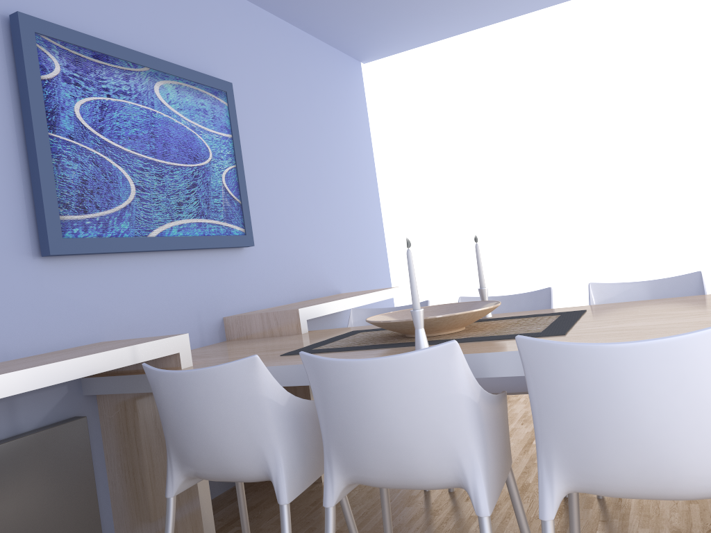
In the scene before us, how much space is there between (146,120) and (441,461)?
2051 millimetres

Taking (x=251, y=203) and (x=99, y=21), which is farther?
(x=251, y=203)

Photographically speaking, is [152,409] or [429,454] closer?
[429,454]

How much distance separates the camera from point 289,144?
13.0ft

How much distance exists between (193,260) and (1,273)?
98 centimetres

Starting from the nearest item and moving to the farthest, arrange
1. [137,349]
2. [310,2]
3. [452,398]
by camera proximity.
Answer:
1. [452,398]
2. [137,349]
3. [310,2]

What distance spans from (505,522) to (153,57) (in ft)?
8.14

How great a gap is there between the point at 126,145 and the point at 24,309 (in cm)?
82

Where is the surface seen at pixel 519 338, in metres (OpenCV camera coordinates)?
(0.36, 0.16, 1.37)

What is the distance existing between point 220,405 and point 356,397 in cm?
44

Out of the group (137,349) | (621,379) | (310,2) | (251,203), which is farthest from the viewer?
(310,2)

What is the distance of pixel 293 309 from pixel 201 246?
21.2 inches

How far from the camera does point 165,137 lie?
9.37 feet

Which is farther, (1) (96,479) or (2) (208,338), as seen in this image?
(2) (208,338)

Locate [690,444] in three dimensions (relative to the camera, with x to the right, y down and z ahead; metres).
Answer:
(0.67, 0.35, 1.23)

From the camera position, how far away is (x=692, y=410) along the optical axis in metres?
1.21

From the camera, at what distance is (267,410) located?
1728 mm

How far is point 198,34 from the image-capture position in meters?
3.27

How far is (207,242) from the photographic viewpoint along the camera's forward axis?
3019mm

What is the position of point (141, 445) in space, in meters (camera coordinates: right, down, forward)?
(-0.81, 0.68, 2.33)

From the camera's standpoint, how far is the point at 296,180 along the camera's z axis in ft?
13.0

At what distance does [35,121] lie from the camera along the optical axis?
226cm

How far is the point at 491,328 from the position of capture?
2.14 m
